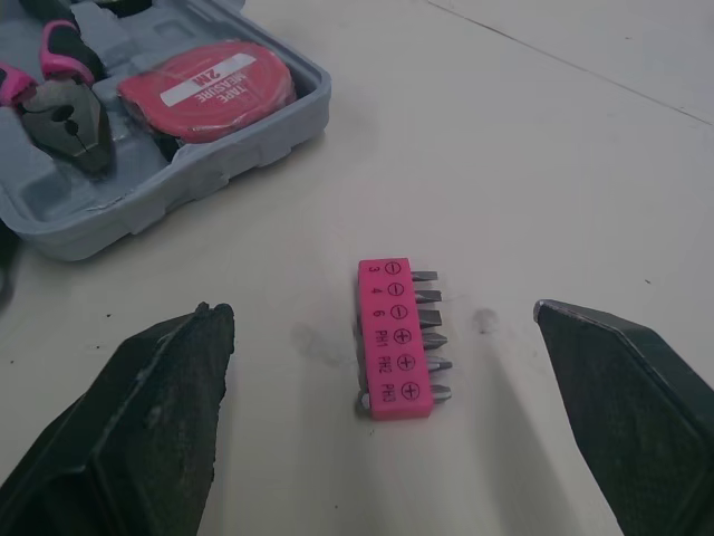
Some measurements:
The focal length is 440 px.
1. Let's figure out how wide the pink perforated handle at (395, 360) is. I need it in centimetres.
Around 1.6 cm
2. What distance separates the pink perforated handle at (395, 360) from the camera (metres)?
Around 0.116 m
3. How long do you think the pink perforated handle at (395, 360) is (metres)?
Around 0.047 m
